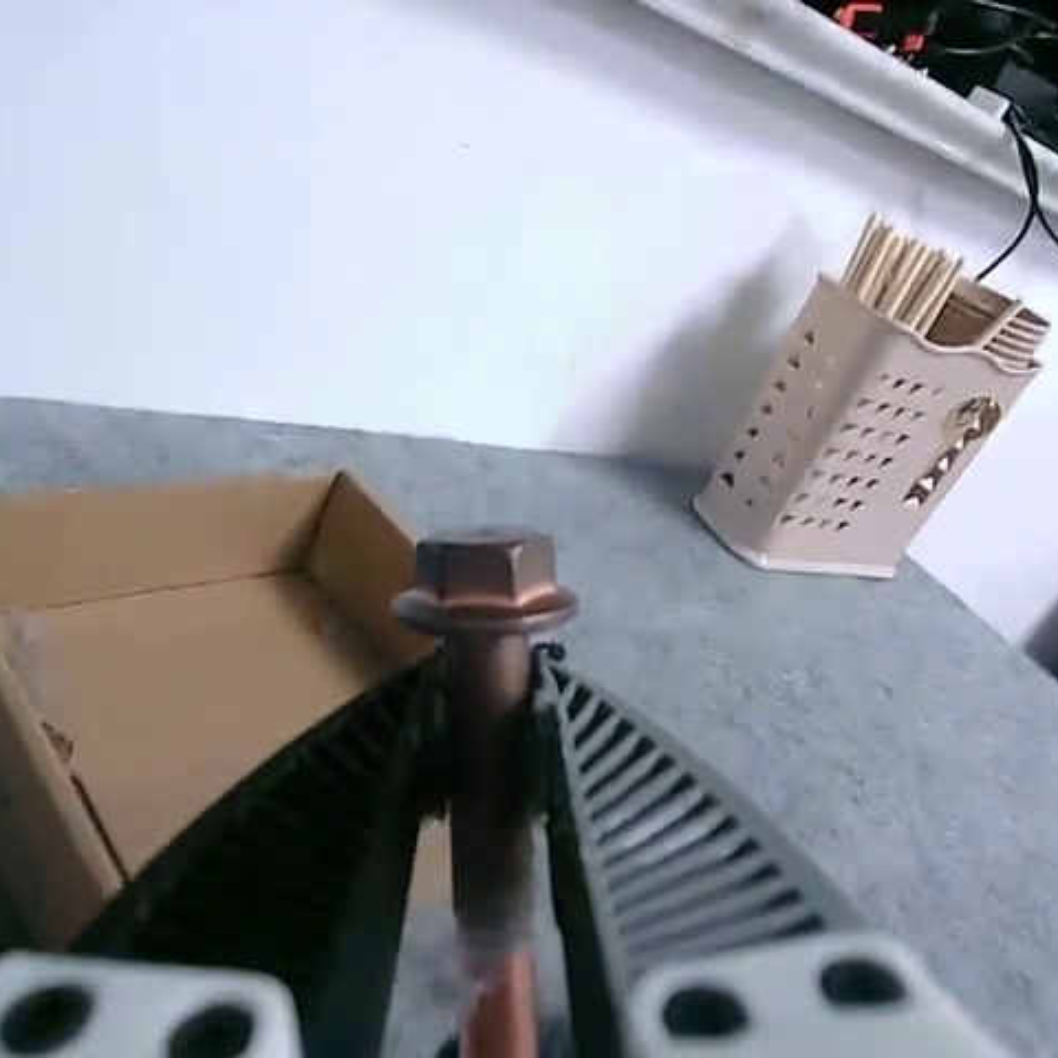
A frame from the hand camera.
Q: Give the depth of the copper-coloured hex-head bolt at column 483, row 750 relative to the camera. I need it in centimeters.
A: 12.2
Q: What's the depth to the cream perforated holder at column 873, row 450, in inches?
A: 23.2
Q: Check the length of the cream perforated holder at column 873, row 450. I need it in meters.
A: 0.223
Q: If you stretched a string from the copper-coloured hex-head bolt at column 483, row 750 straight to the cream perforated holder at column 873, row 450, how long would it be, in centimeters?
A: 52.0
